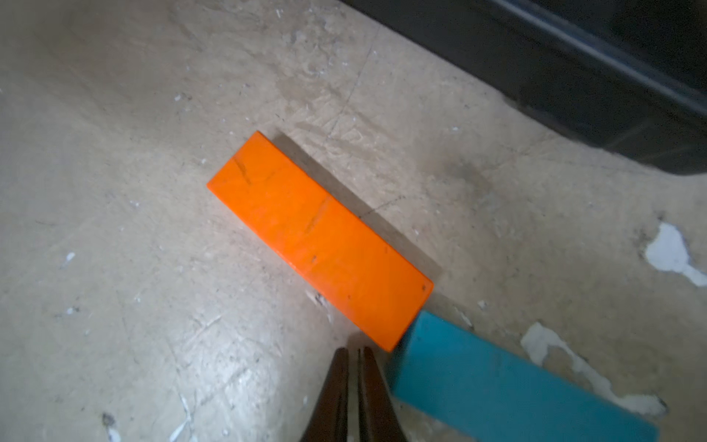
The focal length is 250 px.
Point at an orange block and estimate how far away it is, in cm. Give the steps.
Pixel: (344, 260)
Edge pixels: (230, 160), (412, 319)
Size in pixels = √((412 − 230)² + (319 − 160)²) = 242 px
Real size ≈ 8.8 cm
Distance from the camera = focal length × real size ÷ size in pixels = 250 × 8.8 ÷ 242 = 9.1 cm
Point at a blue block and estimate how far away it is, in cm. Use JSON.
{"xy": [479, 389], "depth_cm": 8.5}
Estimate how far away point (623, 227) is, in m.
0.111
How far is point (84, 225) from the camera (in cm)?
10.4
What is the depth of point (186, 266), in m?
0.103
